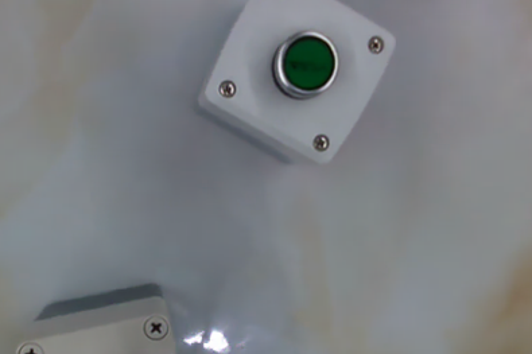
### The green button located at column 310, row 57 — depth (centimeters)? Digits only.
28.1

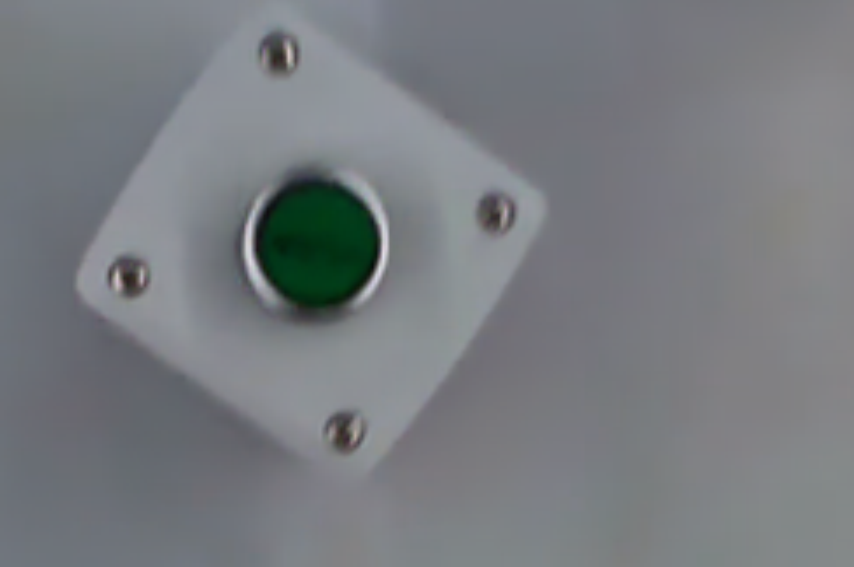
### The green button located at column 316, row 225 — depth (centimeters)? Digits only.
30.2

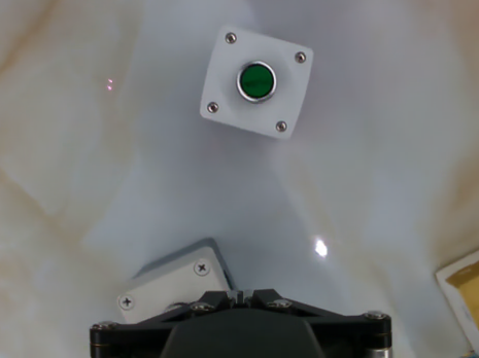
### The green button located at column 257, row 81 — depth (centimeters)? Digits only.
33.2

